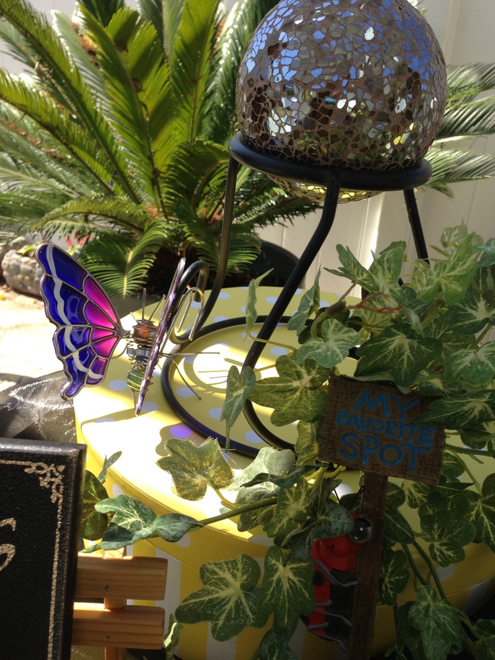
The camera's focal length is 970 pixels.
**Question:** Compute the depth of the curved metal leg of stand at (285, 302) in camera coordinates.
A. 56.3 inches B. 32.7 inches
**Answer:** B

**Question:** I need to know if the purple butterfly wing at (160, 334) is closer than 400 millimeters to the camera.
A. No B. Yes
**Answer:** A

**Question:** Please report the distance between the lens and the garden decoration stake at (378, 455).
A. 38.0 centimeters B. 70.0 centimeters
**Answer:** B

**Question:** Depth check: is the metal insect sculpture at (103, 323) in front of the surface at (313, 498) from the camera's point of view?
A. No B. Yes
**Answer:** A

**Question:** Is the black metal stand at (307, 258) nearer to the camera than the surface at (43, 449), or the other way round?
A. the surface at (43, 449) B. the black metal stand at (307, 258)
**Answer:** A

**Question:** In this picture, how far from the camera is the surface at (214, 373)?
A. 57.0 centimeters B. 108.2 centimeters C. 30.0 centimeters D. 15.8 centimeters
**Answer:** B

